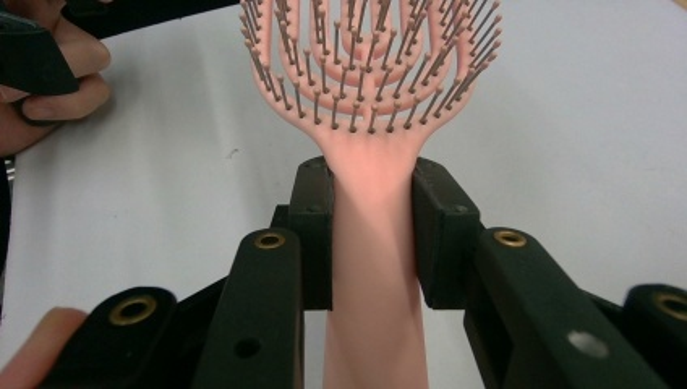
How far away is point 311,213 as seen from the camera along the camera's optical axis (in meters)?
0.076

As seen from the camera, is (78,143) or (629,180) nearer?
(629,180)

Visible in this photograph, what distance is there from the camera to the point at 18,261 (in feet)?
0.615

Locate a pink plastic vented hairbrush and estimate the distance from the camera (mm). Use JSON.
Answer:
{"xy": [368, 98], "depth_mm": 98}

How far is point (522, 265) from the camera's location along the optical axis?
65 mm

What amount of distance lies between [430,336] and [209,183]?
0.146m

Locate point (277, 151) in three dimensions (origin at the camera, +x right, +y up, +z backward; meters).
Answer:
(-0.040, 0.026, -0.218)

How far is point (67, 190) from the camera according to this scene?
0.209 metres

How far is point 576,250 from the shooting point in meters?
0.184

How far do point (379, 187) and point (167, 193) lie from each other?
15.5cm

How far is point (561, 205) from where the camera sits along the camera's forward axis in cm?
19.7

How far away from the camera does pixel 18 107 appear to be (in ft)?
0.675

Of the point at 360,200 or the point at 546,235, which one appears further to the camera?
the point at 546,235

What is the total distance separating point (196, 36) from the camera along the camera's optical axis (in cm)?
27.4

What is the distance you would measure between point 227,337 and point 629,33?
1.165 feet

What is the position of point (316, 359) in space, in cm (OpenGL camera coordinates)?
(-1.2, -7.5, -15.9)

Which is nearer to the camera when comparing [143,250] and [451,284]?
[451,284]

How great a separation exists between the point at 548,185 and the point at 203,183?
202 millimetres
